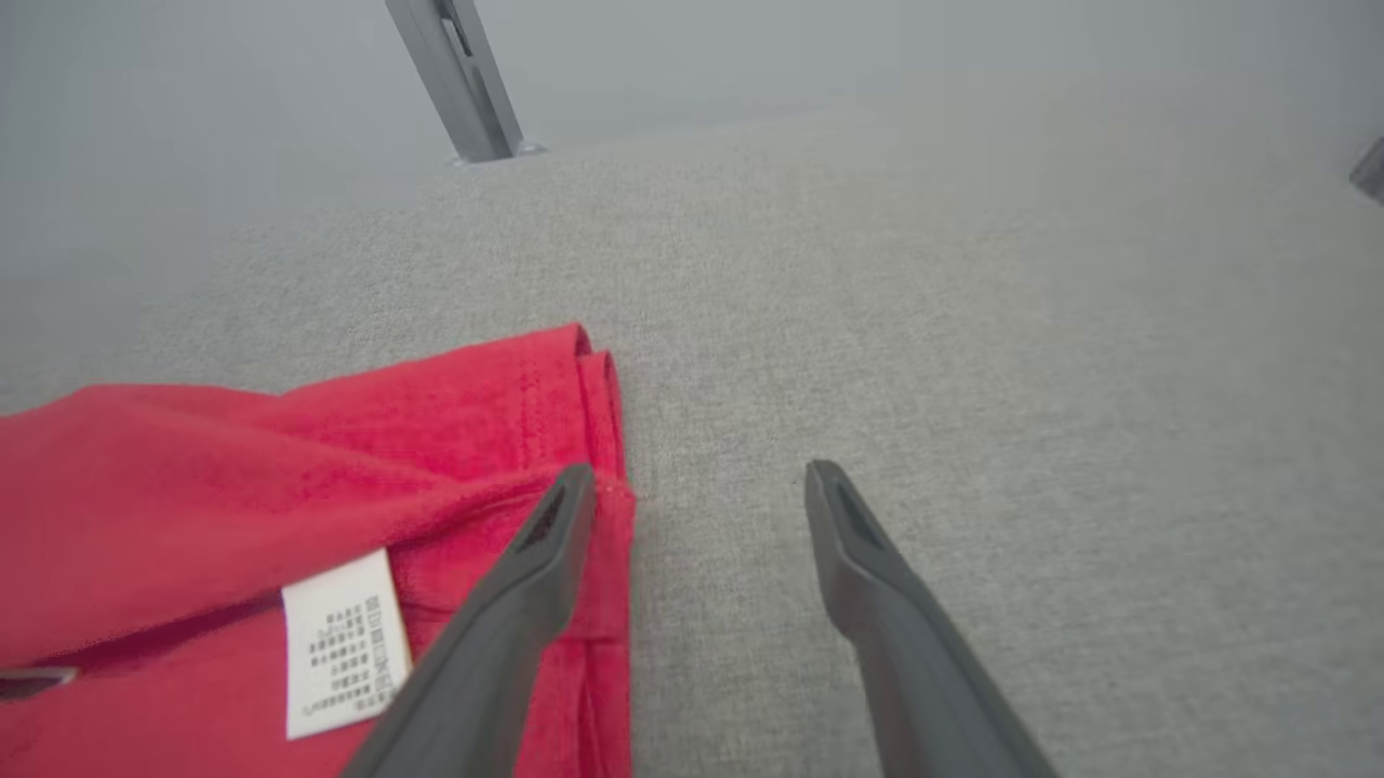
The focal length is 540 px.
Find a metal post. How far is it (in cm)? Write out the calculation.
Pixel: (454, 75)
Edges: (427, 92), (495, 61)
Span in the image = √((495 − 427)² + (92 − 61)²) = 75 px
Real span ≈ 7.4 cm
Depth = focal length × real span / span in the image = 540 × 7.4 / 75 = 53.3 cm
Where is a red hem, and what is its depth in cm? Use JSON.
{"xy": [271, 464], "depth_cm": 12.5}
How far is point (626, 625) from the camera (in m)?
0.11
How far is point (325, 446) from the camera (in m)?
0.13
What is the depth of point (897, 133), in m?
0.25
